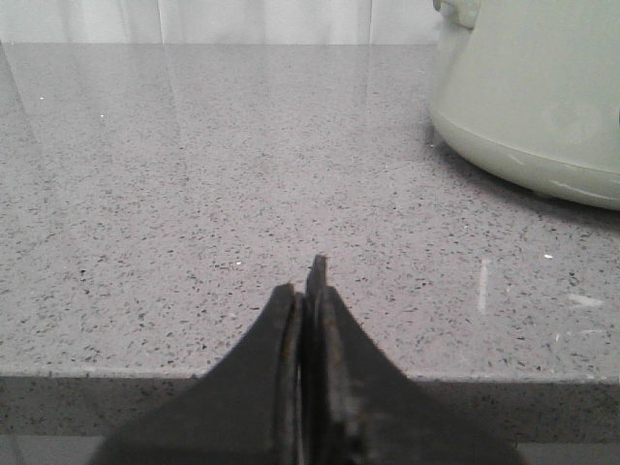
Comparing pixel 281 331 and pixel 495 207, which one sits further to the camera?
pixel 495 207

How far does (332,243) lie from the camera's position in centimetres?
25.9

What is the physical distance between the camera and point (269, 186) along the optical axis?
320 mm

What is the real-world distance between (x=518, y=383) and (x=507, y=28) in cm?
18.5

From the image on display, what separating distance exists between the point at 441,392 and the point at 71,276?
179 mm

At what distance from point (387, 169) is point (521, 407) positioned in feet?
0.636

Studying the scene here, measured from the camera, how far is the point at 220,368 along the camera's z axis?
77mm

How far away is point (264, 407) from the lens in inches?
2.52

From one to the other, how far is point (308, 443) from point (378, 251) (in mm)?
160

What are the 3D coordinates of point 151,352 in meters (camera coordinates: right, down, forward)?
(-0.064, 0.057, 0.192)

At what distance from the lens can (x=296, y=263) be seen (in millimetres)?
242

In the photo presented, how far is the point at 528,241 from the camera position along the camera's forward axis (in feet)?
0.850

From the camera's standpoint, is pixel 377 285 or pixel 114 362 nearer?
pixel 114 362

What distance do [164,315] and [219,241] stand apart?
0.061m

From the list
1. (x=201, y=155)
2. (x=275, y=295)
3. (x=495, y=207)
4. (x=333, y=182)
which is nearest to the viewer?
(x=275, y=295)

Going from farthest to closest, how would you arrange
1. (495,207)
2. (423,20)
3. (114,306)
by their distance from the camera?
(423,20), (495,207), (114,306)

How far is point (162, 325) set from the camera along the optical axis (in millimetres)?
205

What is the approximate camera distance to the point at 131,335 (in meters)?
0.200

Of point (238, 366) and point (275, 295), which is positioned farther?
point (275, 295)

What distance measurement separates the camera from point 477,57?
0.927ft

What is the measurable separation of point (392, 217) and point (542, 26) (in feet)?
0.413

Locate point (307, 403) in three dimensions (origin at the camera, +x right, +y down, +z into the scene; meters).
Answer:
(-0.001, 0.041, 0.103)

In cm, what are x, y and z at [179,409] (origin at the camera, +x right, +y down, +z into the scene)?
(-1.7, 2.6, 6.3)
